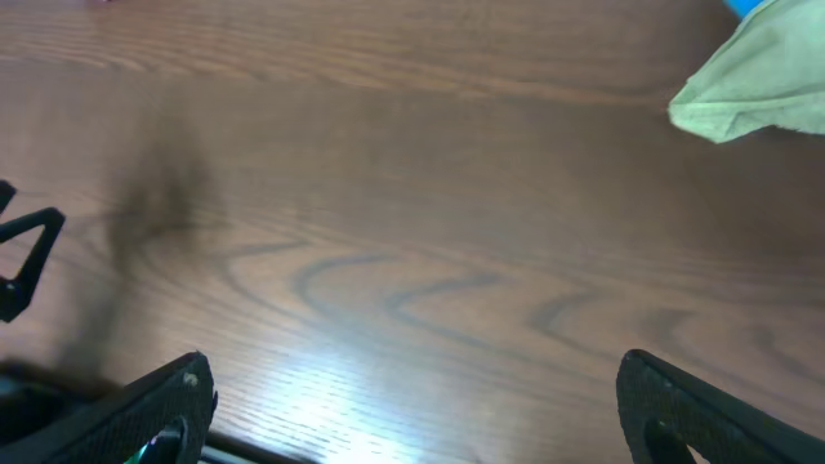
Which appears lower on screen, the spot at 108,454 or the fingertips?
The spot at 108,454

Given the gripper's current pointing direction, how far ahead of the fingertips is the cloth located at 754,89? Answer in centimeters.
28.1 cm

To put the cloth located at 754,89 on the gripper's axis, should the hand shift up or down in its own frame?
Up

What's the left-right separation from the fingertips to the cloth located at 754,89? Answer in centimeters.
Right: 27.7 cm

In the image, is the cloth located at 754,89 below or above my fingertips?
Above

